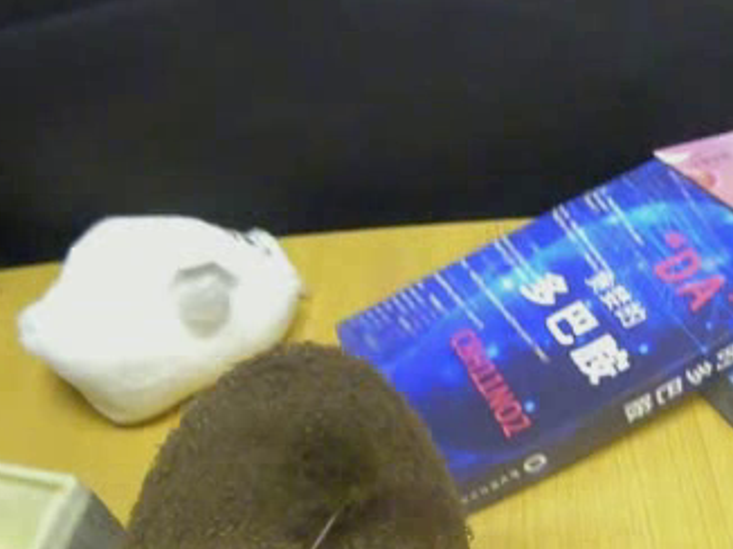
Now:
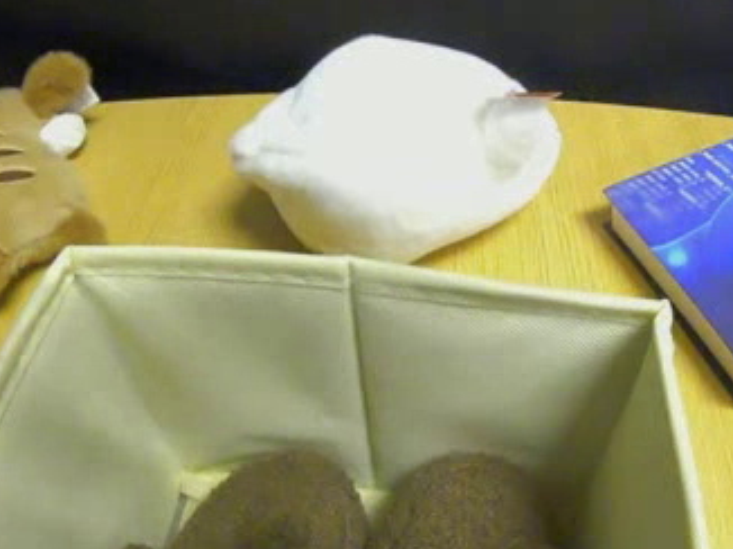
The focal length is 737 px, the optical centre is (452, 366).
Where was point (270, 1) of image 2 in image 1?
[112, 168]
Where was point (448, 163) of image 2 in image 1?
[155, 328]
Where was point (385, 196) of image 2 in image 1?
[100, 362]
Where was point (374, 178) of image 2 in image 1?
[89, 346]
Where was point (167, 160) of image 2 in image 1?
hidden
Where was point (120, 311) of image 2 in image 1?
out of view
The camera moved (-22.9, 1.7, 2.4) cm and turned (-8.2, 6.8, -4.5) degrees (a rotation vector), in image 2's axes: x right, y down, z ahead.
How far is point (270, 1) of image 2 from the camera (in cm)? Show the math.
In image 1: (112, 168)
Lens distortion: too large to triangulate
Depth by eye ~ 53.6 cm
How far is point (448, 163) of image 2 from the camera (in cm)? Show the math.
In image 1: (155, 328)
Lens distortion: too large to triangulate
Depth by eye ~ 36.9 cm
